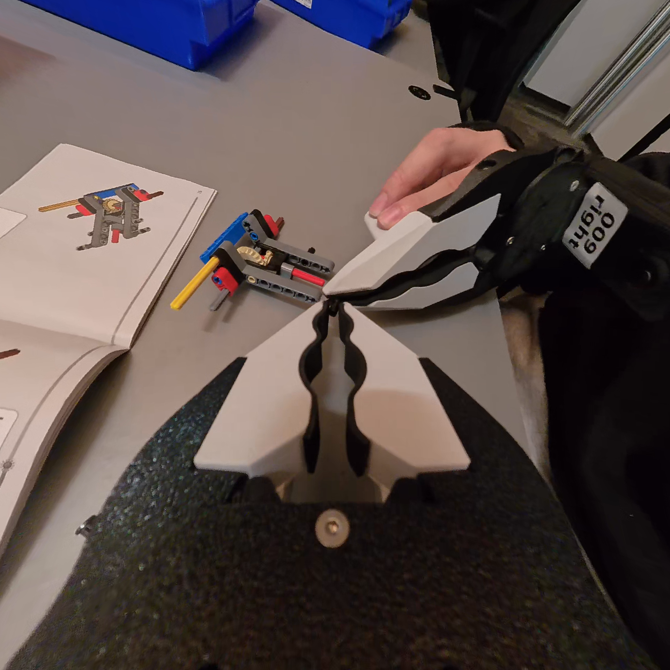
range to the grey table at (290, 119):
286 mm.
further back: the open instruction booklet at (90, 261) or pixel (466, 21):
Pixel (466, 21).
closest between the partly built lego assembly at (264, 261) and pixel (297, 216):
The partly built lego assembly at (264, 261).
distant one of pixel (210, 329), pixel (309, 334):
Pixel (210, 329).
